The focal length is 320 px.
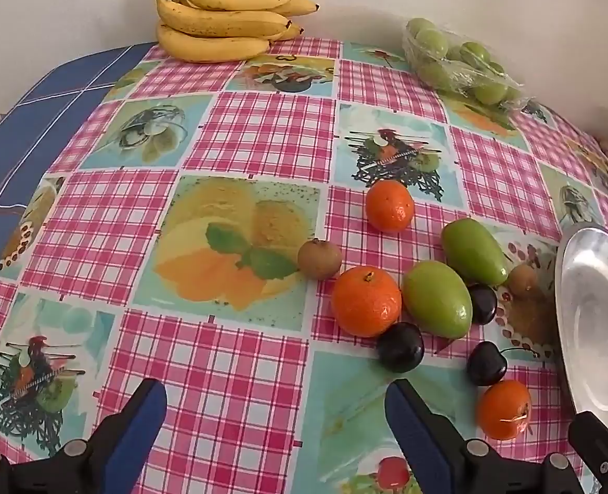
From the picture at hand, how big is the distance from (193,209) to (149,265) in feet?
0.178

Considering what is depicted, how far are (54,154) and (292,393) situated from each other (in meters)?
0.356

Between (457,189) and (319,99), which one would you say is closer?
(457,189)

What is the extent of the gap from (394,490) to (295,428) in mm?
71

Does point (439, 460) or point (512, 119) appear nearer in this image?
point (439, 460)

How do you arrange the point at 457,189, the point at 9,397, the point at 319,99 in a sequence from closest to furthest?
the point at 9,397 < the point at 457,189 < the point at 319,99

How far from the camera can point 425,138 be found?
0.293 m

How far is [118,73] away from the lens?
0.370 meters

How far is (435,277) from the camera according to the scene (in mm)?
176

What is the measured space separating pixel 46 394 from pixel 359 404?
207 mm

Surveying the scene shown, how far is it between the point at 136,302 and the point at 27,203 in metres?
0.197

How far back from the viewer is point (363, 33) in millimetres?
409

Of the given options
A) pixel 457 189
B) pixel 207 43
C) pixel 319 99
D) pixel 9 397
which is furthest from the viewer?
pixel 207 43

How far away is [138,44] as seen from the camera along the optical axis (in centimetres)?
43.4

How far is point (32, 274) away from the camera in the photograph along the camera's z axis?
195 millimetres

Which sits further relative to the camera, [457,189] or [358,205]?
[457,189]

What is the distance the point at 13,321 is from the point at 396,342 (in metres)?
0.282

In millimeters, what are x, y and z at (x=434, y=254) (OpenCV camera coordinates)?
(96, 3, 223)

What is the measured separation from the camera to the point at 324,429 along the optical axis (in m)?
0.156

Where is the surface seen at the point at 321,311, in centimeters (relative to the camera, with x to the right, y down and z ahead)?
(1.1, 4.0, 19.4)

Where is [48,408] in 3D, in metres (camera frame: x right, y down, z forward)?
(-0.170, 0.101, 0.141)

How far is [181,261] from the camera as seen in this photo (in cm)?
20.7

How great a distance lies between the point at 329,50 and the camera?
39.6 cm
